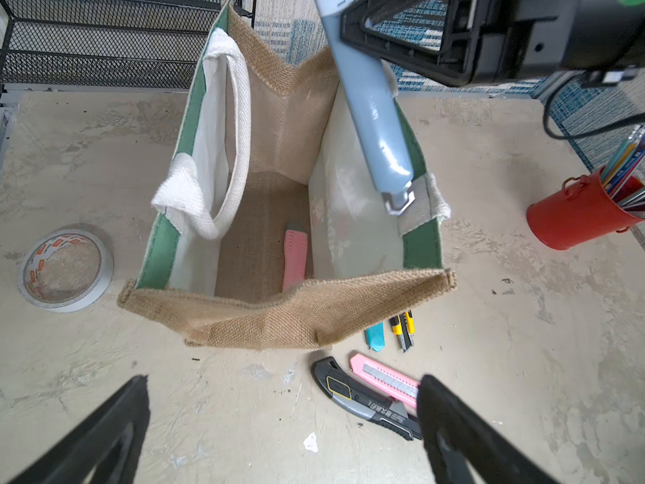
**To put the tape roll at the image centre by sliding the object itself, should it move right or left?
A: right B: left**
A

**Suppose the tape roll moved straight down the image without any sideways drift. Would it end up in the right half of the frame?
A: no B: yes**
A

